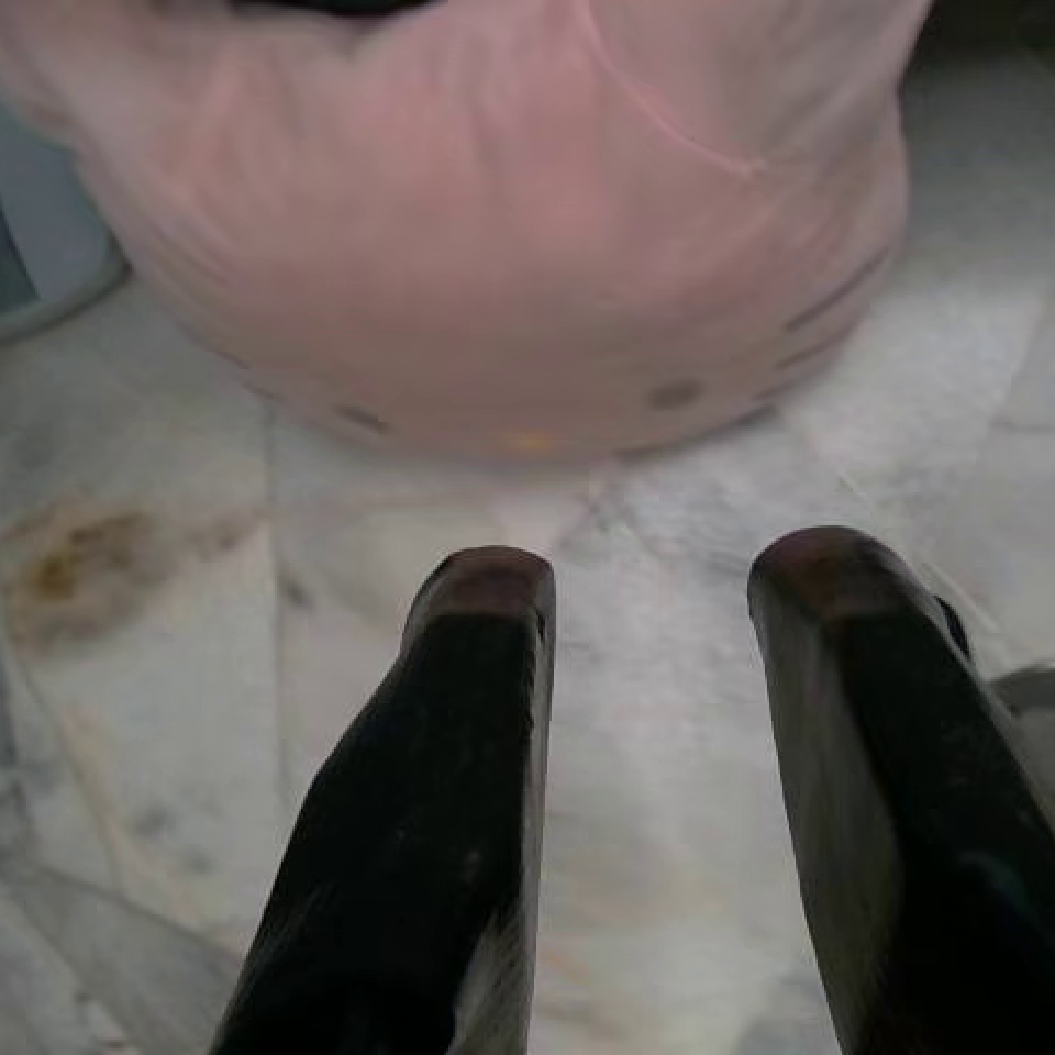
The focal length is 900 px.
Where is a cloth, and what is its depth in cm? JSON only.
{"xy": [548, 229], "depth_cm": 38.1}
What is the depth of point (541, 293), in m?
0.406
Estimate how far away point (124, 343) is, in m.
0.725
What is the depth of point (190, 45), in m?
0.369
